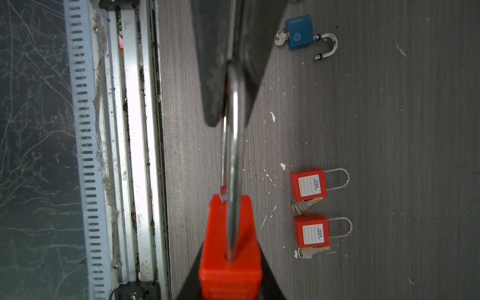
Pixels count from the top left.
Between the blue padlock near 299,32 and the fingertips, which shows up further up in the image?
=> The blue padlock near 299,32
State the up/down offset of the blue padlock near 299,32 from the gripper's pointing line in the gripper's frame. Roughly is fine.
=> Up by 12 centimeters
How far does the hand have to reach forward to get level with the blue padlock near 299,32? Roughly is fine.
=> 23 centimeters
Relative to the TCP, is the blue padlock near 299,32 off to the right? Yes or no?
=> Yes
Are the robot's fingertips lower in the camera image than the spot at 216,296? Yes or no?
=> No
